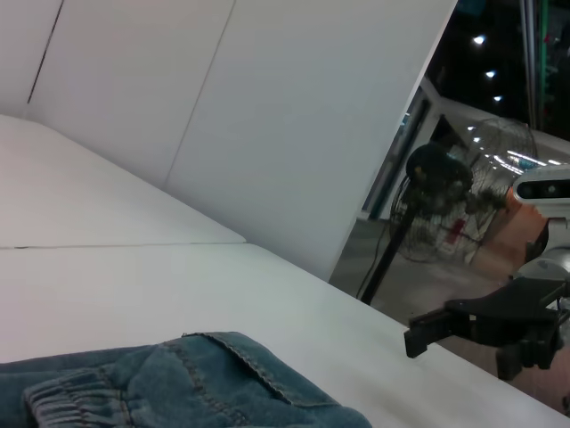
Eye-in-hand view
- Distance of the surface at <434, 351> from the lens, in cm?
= 78.2
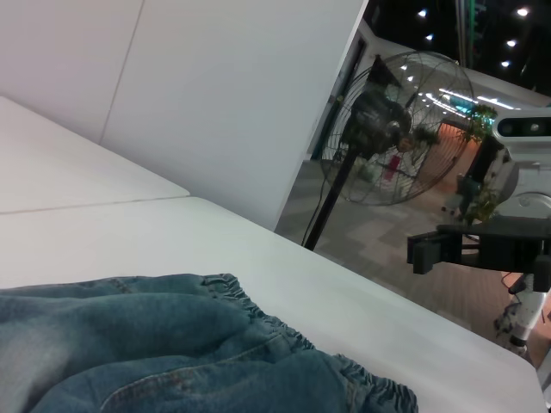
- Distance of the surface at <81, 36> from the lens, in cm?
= 104.0
